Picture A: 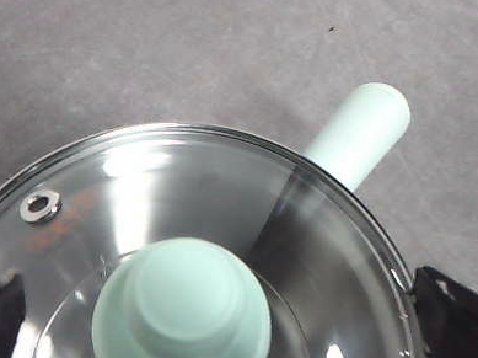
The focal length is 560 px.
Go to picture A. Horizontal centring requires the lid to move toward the left.
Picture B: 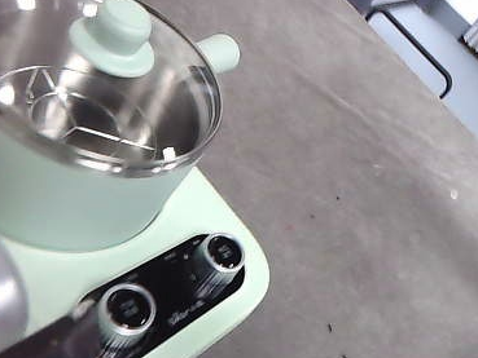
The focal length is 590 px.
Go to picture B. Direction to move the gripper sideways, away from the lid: right.
